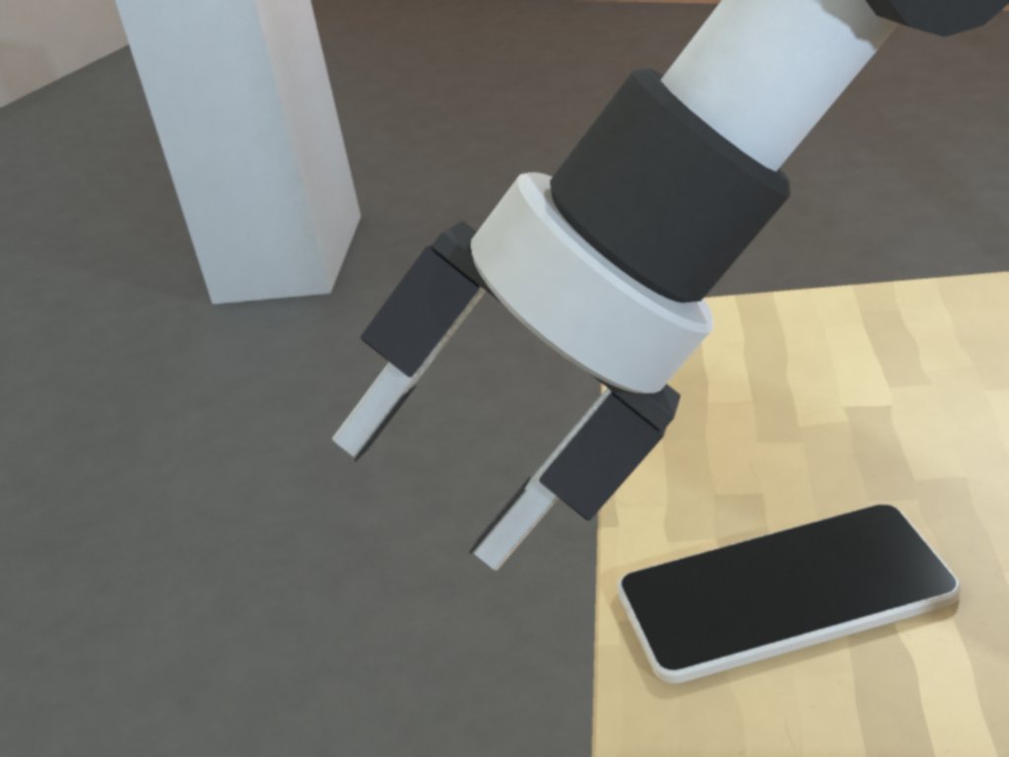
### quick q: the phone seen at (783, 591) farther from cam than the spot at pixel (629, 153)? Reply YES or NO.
YES

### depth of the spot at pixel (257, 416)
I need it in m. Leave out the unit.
2.2

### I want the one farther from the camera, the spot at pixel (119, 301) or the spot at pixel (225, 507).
spot at pixel (119, 301)

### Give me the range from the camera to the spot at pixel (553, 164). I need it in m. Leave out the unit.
2.9

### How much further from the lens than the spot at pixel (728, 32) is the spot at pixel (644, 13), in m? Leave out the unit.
3.4

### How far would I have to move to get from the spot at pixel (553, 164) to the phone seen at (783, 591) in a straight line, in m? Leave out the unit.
2.4

